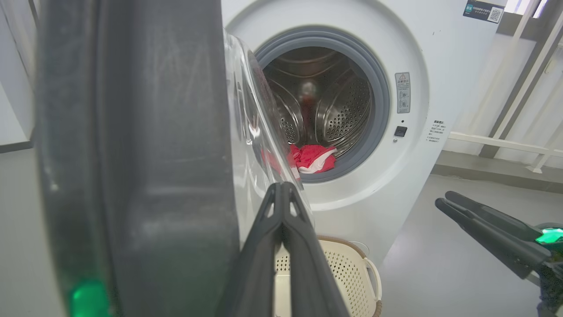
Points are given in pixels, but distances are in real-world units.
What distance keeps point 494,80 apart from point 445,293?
4.328 feet

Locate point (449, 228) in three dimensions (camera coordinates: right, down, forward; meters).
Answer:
(0.745, 0.265, 0.926)

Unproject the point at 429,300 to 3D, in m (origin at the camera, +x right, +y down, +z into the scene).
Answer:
(0.450, 0.402, 0.630)

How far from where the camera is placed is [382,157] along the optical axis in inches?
20.00

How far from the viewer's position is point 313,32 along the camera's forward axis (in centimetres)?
39.9

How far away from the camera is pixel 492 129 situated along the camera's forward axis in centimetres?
137.8

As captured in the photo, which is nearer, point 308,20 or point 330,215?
point 308,20

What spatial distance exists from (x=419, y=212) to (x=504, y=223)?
947mm

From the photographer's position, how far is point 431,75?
0.40 meters

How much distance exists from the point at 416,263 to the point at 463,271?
16.9 centimetres

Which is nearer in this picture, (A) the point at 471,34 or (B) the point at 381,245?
(A) the point at 471,34

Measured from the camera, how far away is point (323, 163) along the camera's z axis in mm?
564

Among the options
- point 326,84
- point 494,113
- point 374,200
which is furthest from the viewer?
point 494,113

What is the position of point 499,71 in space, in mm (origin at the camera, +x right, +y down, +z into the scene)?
(1308, -588, 1203)

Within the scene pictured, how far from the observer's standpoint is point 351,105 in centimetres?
77.0

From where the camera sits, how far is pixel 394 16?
0.36m

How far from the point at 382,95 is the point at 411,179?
0.709 feet

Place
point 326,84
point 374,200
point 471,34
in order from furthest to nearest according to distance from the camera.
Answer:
point 326,84 > point 374,200 > point 471,34

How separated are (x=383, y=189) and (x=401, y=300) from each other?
377 mm

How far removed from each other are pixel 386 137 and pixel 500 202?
1218 millimetres

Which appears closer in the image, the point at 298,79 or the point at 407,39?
the point at 407,39

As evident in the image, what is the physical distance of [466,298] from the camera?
0.64 metres

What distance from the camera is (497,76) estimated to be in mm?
1204
